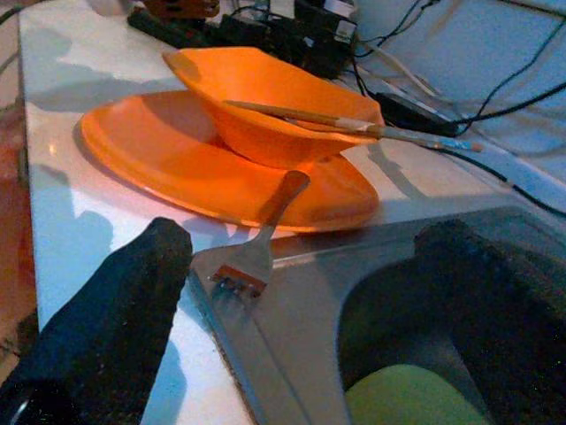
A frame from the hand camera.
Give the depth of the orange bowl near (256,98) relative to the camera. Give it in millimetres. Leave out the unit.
373
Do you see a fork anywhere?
Yep.
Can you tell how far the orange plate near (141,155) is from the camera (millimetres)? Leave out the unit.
263
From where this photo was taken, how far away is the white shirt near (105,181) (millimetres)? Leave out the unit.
Can't see any white shirt.
